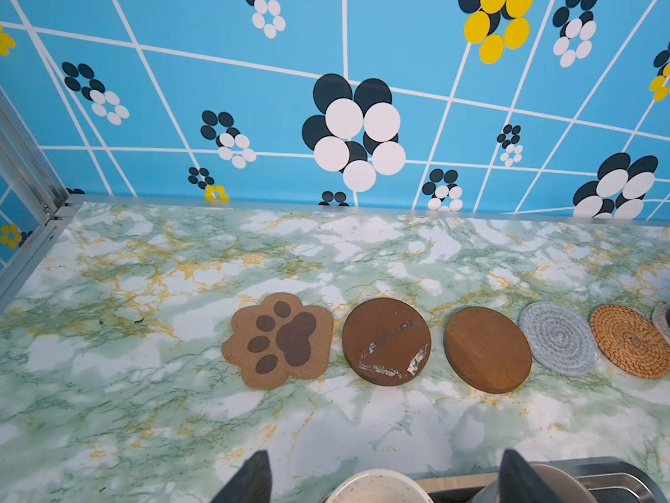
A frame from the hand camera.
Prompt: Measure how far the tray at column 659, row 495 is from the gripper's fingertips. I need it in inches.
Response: 15.5 inches

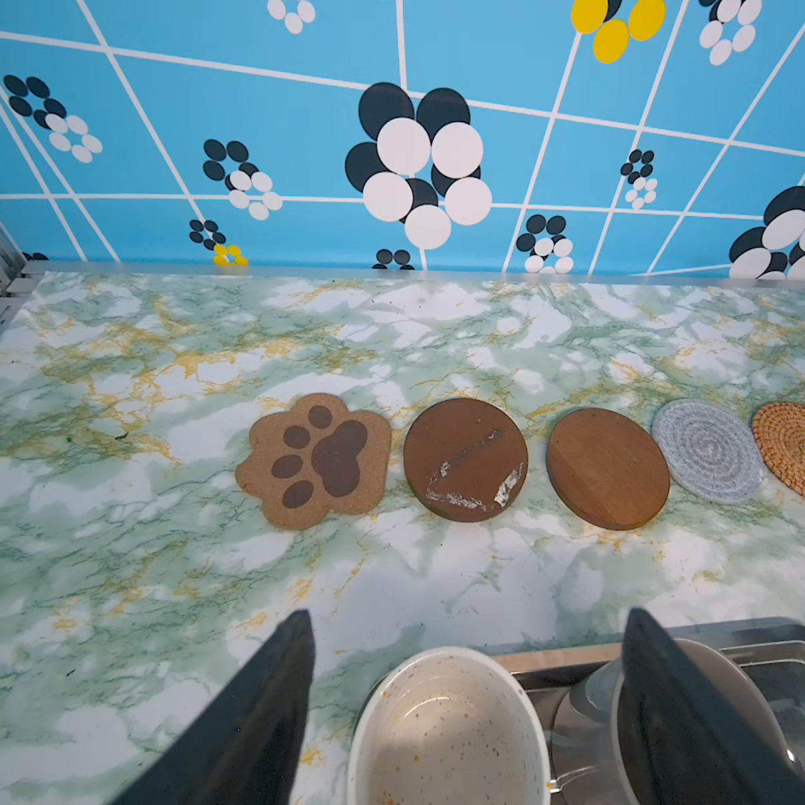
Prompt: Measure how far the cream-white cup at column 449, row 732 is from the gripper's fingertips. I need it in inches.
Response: 9.4 inches

